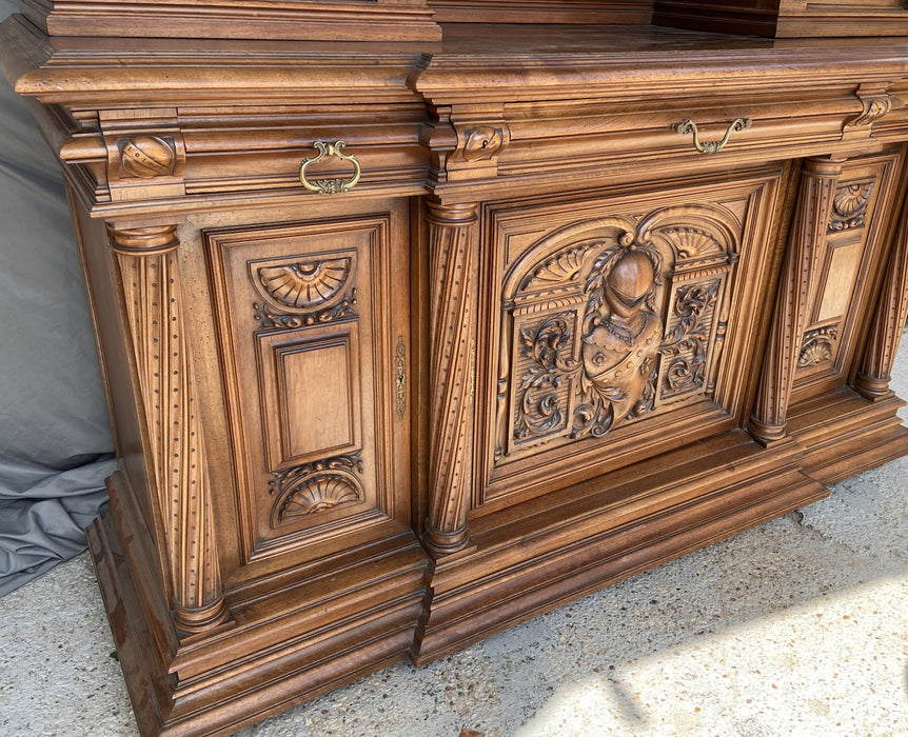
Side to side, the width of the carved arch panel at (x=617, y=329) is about 0.57 meters.
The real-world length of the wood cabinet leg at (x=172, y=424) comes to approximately 0.58 meters.
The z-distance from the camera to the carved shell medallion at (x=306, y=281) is 1.70 meters.
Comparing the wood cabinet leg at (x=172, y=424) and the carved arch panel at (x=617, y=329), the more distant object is the carved arch panel.
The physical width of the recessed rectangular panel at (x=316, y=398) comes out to 0.11 meters.
